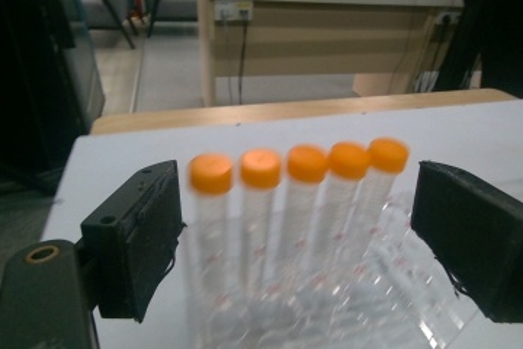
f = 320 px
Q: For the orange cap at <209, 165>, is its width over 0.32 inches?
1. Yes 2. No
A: 1
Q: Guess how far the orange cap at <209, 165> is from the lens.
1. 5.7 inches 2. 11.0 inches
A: 1
